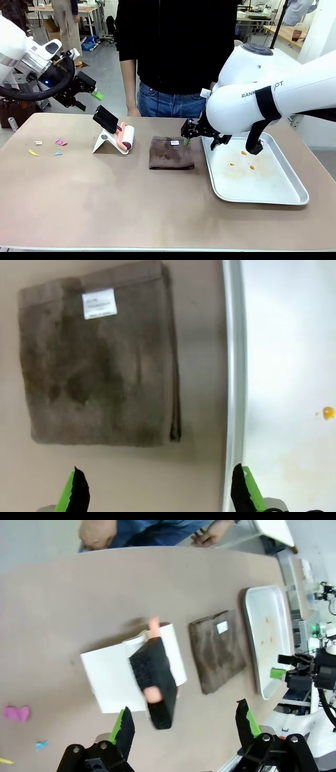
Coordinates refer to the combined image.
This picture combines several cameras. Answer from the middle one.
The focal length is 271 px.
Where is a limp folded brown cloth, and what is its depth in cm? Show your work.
Pixel: (101, 360)
Edge pixels: (90, 274), (108, 444)
Span in pixels = √((108 − 90)² + (444 − 274)²) = 171 px
True span ≈ 15.9 cm
Distance = focal length × true span / span in pixels = 271 × 15.9 / 171 = 25.2 cm
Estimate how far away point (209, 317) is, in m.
0.223
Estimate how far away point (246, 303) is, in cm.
21.0
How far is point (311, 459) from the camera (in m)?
0.218
